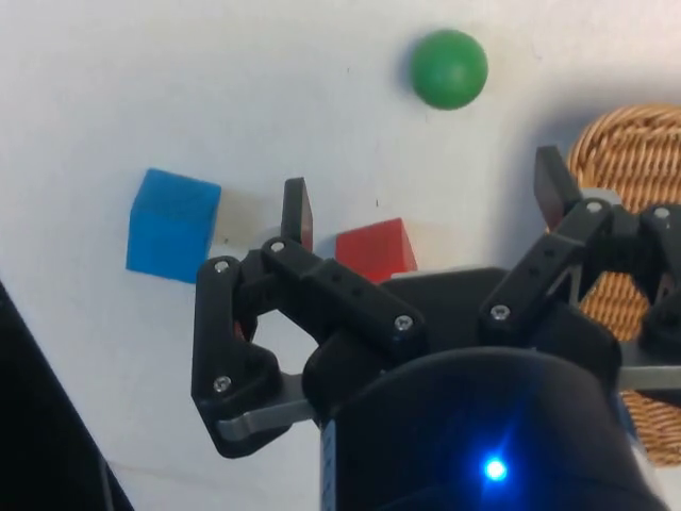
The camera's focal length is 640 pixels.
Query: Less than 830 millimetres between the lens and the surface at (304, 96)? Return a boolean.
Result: true
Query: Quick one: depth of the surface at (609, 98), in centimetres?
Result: 39.6
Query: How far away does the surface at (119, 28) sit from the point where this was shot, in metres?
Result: 0.379
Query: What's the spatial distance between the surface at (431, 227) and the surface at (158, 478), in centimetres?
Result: 41.0
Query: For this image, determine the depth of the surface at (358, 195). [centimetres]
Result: 44.5
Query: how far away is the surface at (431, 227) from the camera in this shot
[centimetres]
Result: 46.1
